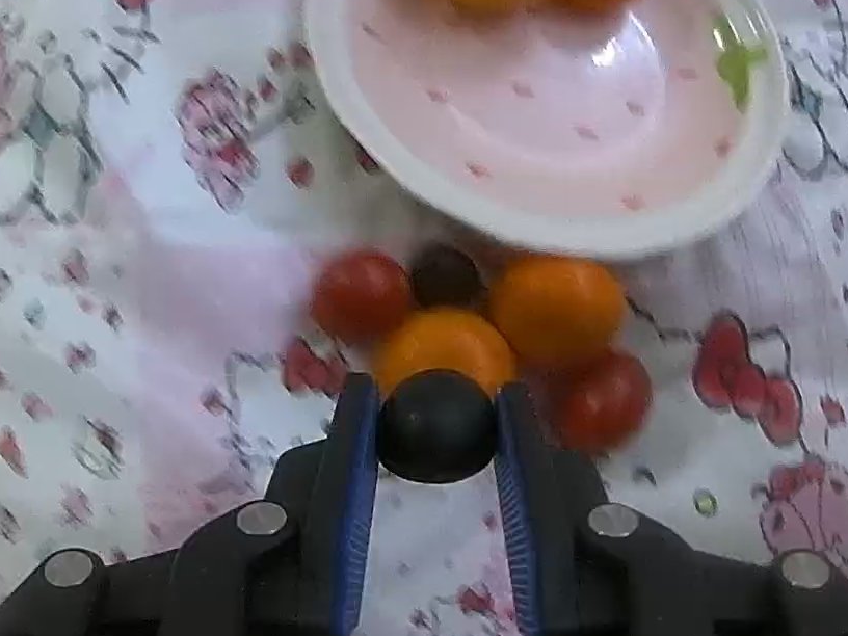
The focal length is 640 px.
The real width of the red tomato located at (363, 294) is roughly 3 centimetres.
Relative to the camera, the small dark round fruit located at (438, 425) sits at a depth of 11 centimetres.
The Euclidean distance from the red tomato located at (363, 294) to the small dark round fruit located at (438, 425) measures 9 centimetres.
